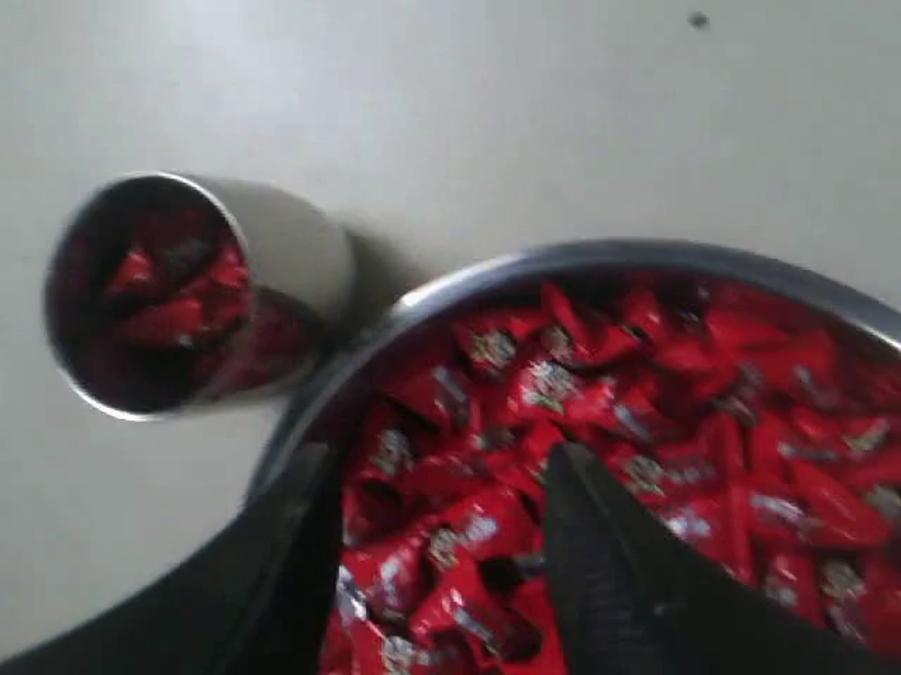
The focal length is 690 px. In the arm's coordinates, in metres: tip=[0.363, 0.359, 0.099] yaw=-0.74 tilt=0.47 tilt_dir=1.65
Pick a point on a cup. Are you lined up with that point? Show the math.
Cup: pixel (283, 253)
Spot straight below the gripper: (547, 405)
Gap right in the picture ≈ -0.062 m
Gap up in the picture ≈ 0.042 m
Picture right, in the arm's axes = (cos(yaw), sin(yaw)) = (cos(-0.74), sin(-0.74)) = (0.738, -0.674)
Picture up, in the arm's axes = (-sin(yaw), cos(yaw)) = (0.674, 0.738)
Move = gap right * picture right + gap up * picture up = -0.062 * (0.738, -0.674) + 0.042 * (0.674, 0.738) = (-0.017, 0.073) m
Target = tip + move = (0.363, 0.359) + (-0.017, 0.073) = (0.346, 0.432) m
Length of the move = sqrt((-0.017)^2 + 0.073^2) = 0.075 m
Lined up (within 0.02 m)? 0.075 >= 0.02, so no
